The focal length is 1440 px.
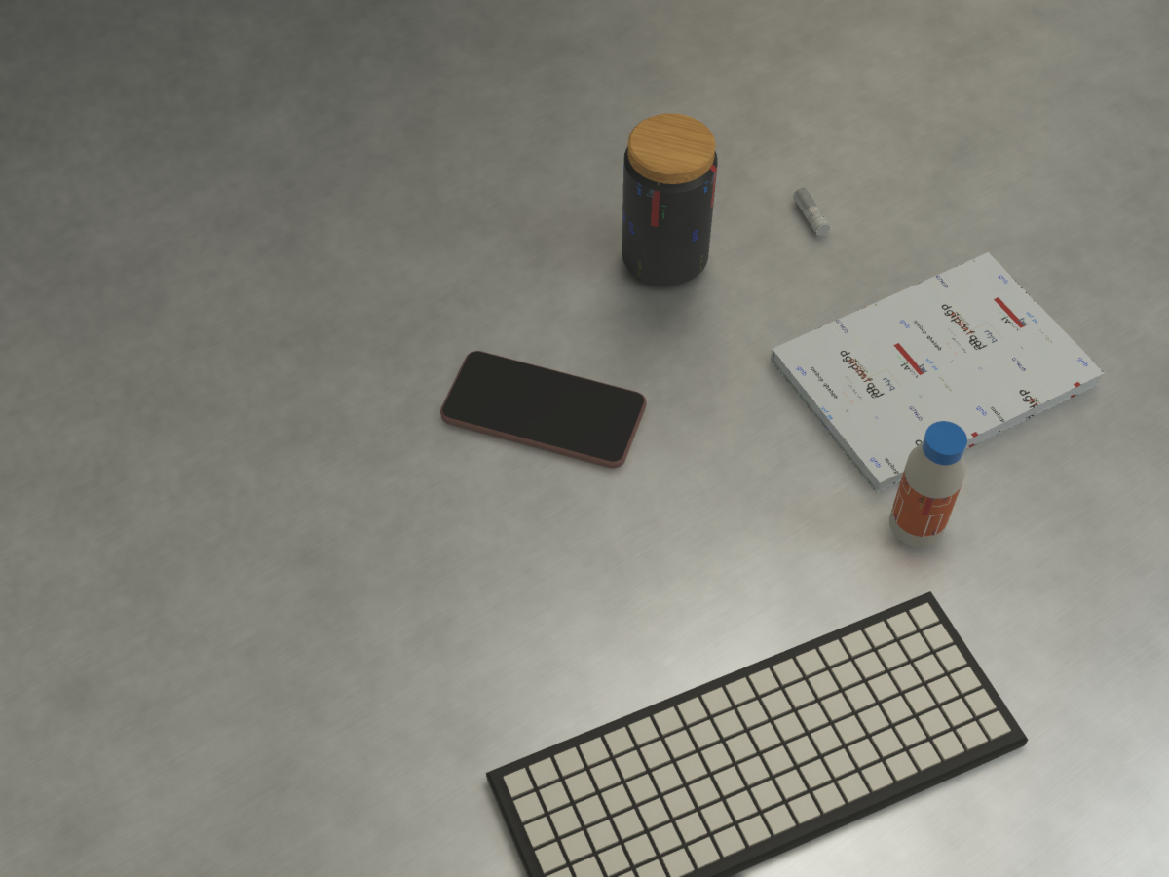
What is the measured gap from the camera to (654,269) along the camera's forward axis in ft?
4.111

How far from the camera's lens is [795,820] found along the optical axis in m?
0.976

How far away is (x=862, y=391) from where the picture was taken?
118.7 cm

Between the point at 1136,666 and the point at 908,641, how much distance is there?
0.170 meters

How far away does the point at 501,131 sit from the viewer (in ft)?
4.567

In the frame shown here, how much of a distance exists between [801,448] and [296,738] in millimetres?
457

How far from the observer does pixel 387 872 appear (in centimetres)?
97.1

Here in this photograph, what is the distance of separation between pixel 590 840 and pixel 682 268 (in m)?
0.511

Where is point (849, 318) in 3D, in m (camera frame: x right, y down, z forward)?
(0.227, -0.103, 1.233)

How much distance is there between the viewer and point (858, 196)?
1.339 m

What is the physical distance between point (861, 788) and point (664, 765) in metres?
0.135

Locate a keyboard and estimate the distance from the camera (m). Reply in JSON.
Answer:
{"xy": [761, 755], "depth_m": 1.004}

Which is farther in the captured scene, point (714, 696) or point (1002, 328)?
point (1002, 328)

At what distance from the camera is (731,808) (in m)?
0.979

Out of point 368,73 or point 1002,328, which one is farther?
point 368,73

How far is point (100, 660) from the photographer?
1064 mm

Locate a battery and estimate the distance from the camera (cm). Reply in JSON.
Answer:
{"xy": [811, 211], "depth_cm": 130.9}

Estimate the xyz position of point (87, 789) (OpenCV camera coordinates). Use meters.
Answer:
(-0.347, 0.245, 1.006)
